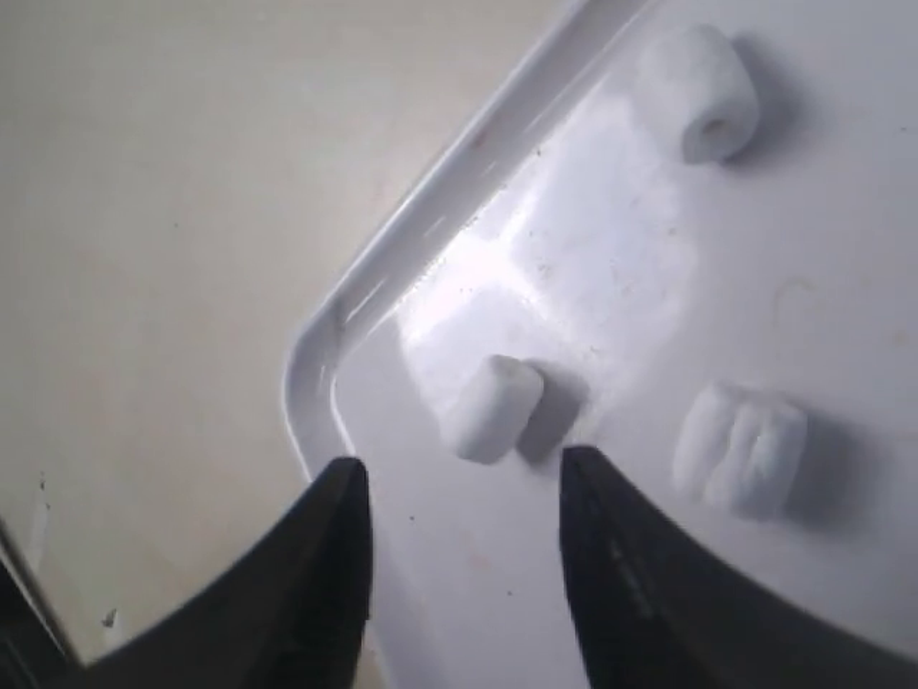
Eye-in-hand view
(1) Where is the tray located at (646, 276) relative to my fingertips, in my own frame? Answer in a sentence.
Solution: The three-part move needed to put the fingertips on the tray located at (646, 276) is 46 millimetres to the right, 21 millimetres up and 66 millimetres forward.
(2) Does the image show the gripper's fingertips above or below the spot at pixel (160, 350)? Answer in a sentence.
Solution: The gripper's fingertips appear below the spot at pixel (160, 350) in the image.
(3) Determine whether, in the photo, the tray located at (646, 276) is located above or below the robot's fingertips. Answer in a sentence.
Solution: The tray located at (646, 276) appears above the robot's fingertips in the photo.
